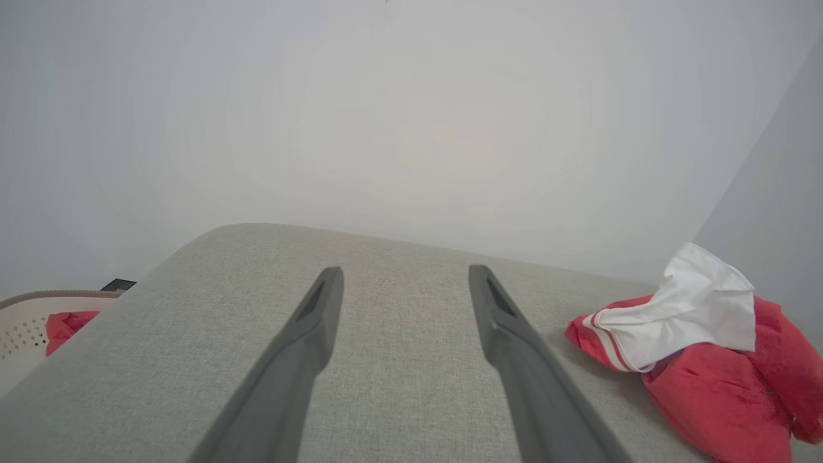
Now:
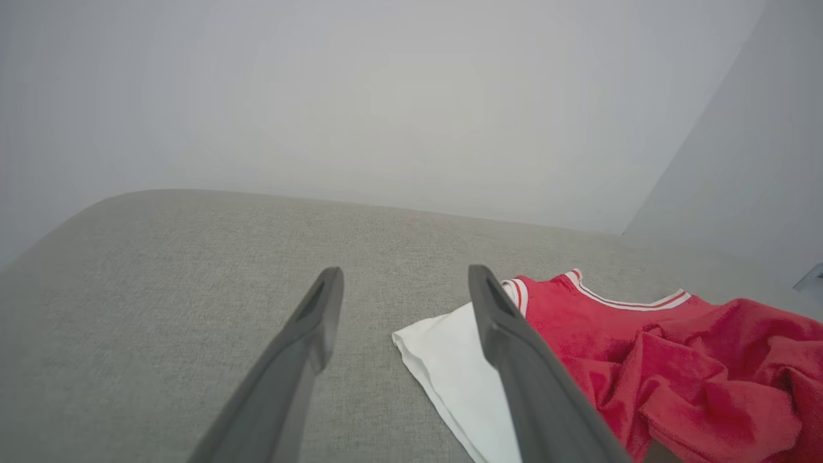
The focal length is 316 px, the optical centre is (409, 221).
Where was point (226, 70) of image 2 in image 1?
[316, 131]
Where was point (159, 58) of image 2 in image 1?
[267, 121]
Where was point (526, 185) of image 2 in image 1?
[566, 235]
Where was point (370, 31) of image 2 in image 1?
[433, 103]
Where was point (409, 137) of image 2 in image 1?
[460, 188]
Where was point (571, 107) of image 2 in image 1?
[608, 166]
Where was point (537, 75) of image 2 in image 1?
[575, 139]
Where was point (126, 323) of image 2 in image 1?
[254, 321]
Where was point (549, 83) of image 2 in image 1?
[587, 145]
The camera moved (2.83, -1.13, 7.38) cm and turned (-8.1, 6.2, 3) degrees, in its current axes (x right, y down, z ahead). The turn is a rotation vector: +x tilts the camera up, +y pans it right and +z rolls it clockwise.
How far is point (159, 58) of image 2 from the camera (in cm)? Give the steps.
In image 1: (267, 121)
Lens distortion: too large to triangulate
Depth ~ 42.4 cm
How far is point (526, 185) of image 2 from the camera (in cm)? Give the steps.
In image 1: (566, 235)
Lens distortion: small
Corrected for the turn = (566, 235) rotated by (8.1, -6.2, -3) degrees = (525, 184)
Shift in x = 525 - 526 = -1 px, too small to triangulate
Depth ~ 65.5 cm
